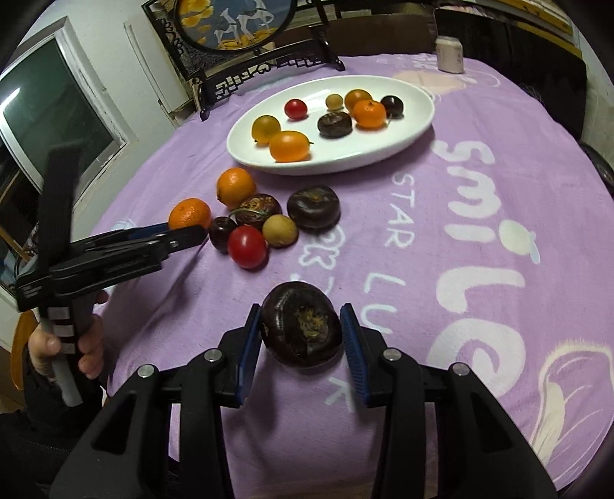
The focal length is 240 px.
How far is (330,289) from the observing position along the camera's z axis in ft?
0.496

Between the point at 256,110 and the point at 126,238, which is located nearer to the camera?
the point at 126,238

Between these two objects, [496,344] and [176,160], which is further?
[176,160]

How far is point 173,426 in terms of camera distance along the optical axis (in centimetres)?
11.0

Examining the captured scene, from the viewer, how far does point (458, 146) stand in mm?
191

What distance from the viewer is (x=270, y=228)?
0.171m

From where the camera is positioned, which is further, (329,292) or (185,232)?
(185,232)

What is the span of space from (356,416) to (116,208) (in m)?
0.513

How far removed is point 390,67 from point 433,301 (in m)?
0.545

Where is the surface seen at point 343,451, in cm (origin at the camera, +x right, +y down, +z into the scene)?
(2.0, 10.4, 8.8)

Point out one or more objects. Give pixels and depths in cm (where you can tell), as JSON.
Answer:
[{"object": "dark carved stand", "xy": [279, 55], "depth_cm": 45.8}, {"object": "white oval plate", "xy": [418, 127]}]

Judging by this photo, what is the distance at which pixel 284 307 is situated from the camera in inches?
4.21

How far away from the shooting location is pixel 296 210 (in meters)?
0.172

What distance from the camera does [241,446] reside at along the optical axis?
99 mm

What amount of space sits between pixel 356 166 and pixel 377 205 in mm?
39

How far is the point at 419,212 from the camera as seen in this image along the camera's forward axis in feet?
0.539

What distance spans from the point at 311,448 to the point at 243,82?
2.376 feet

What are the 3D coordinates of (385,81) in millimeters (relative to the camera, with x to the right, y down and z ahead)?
(120, -248, 266)
